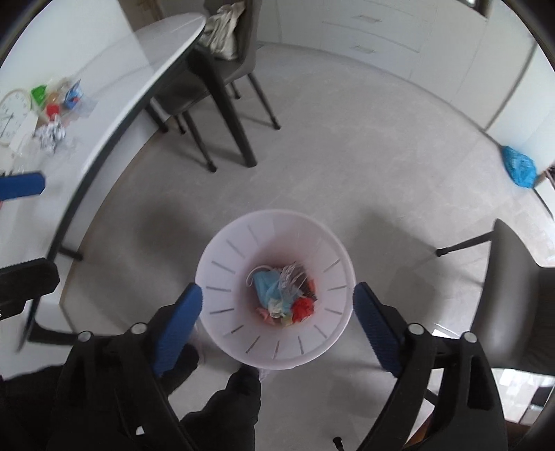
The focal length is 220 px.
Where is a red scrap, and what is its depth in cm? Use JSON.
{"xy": [304, 308], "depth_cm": 46.5}
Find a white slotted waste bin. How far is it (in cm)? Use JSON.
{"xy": [278, 288], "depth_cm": 48.1}
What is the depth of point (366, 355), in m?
0.701
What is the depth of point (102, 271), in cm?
91.8
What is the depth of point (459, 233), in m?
0.812
